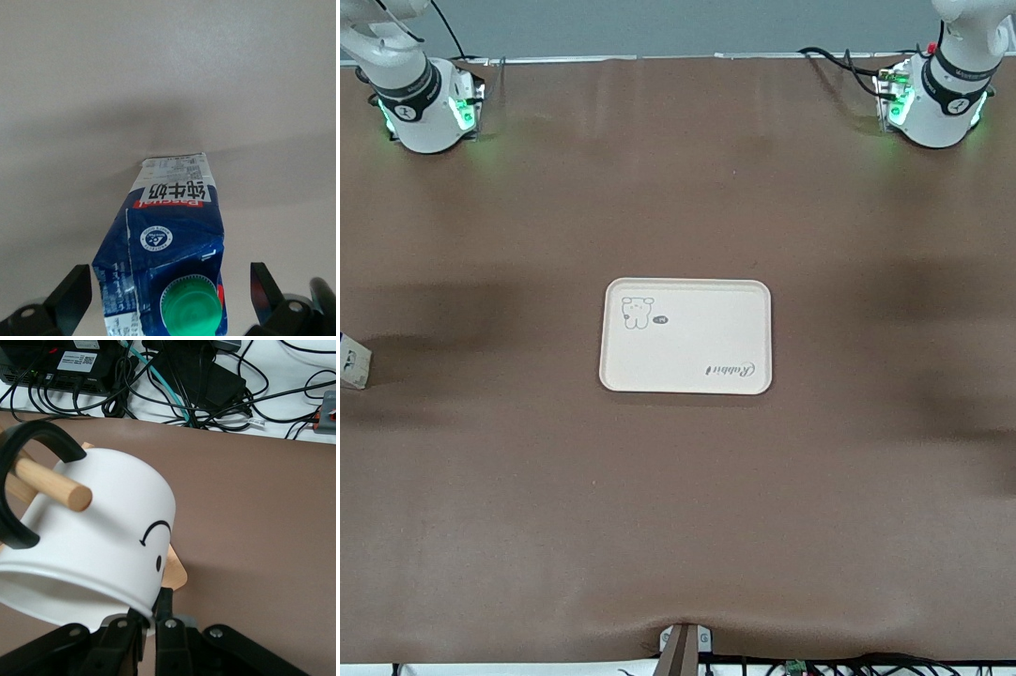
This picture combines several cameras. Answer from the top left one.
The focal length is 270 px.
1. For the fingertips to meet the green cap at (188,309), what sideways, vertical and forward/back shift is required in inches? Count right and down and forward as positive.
(0.4, 0.2, -1.3)
